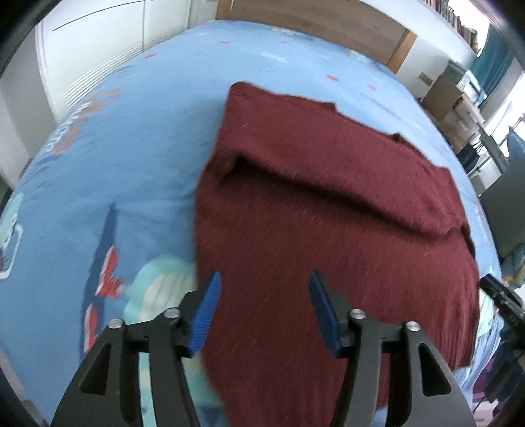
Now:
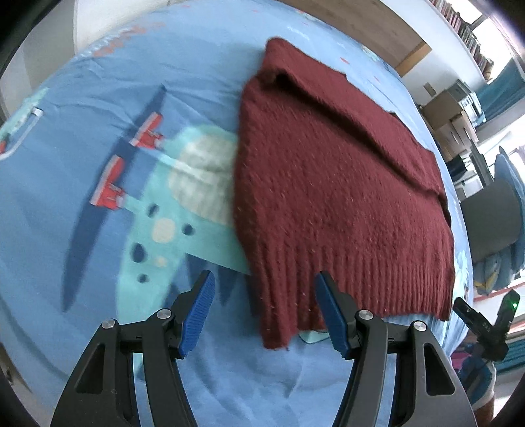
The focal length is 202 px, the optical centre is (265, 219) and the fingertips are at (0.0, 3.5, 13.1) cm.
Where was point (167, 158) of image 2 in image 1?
[132, 307]
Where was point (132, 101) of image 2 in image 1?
[87, 230]
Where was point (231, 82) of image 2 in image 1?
[185, 176]
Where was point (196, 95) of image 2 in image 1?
[145, 214]
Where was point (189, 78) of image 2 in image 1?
[138, 184]
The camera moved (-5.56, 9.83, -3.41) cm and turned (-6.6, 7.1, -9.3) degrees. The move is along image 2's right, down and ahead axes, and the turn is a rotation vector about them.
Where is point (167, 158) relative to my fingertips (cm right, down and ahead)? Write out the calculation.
Same point in image 1: (132, 307)
Lens distortion: too large to triangulate
Depth by eye ≈ 16.2 cm
Right of the camera ≈ -8.9 cm
Down from the camera ≈ -5.6 cm
Offset = (right, down, depth) - fingertips = (-8.9, -5.6, 16.2) - (0.0, 3.5, 13.1) = (-8.9, -9.1, 3.1) cm
Between the fingers? no
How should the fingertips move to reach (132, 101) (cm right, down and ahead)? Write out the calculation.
Same point in image 1: (87, 230)
Lens distortion: too large to triangulate
Depth by eye ≈ 16.5 cm
Right of the camera ≈ -15.5 cm
Down from the camera ≈ -13.7 cm
Offset = (right, down, depth) - fingertips = (-15.5, -13.7, 16.5) - (0.0, 3.5, 13.1) = (-15.5, -17.2, 3.4) cm
Between the fingers? no
